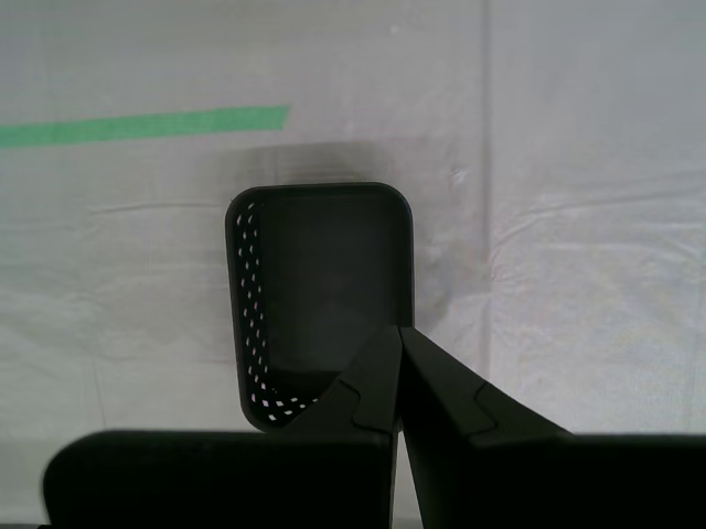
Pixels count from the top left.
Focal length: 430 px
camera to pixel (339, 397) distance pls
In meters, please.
0.067

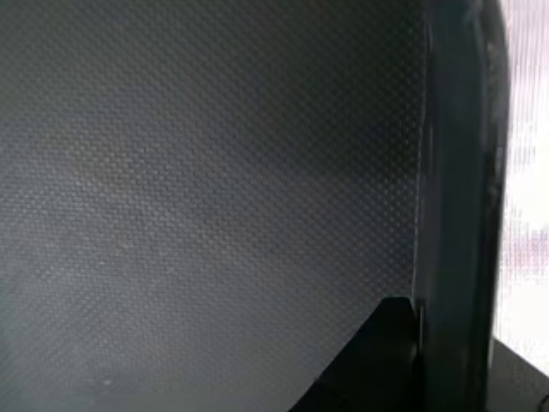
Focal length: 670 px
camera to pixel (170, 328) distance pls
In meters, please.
0.171

